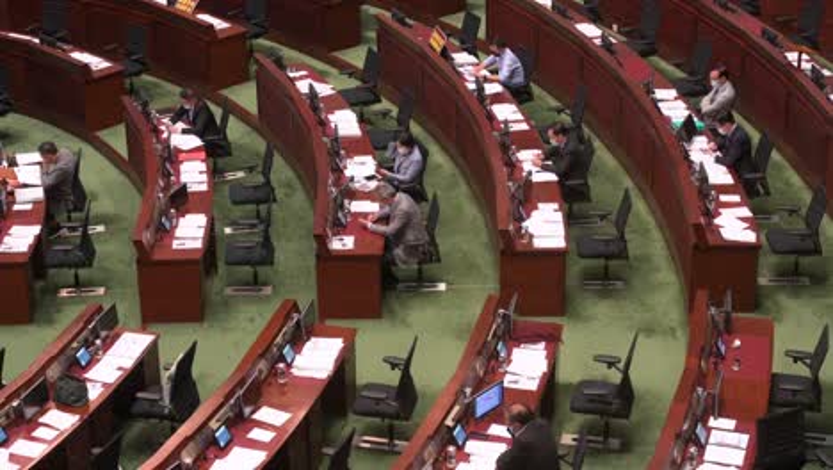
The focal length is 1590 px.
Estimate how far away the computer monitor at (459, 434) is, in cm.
1080.5
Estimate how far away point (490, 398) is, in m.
11.078
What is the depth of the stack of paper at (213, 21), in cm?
1848.4
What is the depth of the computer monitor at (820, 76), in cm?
1550.0
